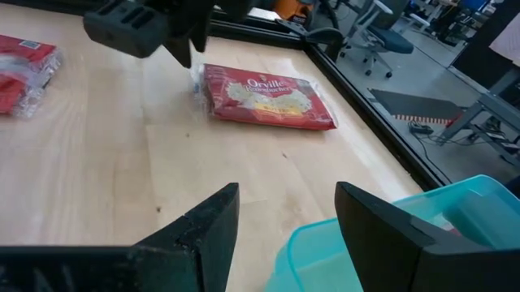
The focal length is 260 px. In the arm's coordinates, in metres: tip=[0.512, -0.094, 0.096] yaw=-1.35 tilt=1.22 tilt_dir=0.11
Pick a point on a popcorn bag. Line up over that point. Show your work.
Popcorn bag: pixel (255, 97)
Going straight down, the gripper lands at: (232, 282)
Gap right in the image ~ 0.003 m
Gap up in the image ~ 0.191 m
Image right, in the arm's axes = (cos(yaw), sin(yaw)) = (cos(-1.35), sin(-1.35)) = (0.219, -0.976)
Image up, in the arm's axes = (-sin(yaw), cos(yaw)) = (0.976, 0.219)
Move = gap right * image right + gap up * image up = 0.003 * (0.219, -0.976) + 0.191 * (0.976, 0.219) = (0.187, 0.039) m
New position = tip + move = (0.512, -0.094) + (0.187, 0.039) = (0.699, -0.055) m
Length of the move = sqrt(0.187**2 + 0.039**2) = 0.191 m
Lined up already (within 0.02 m)? 0.191 >= 0.02, so no
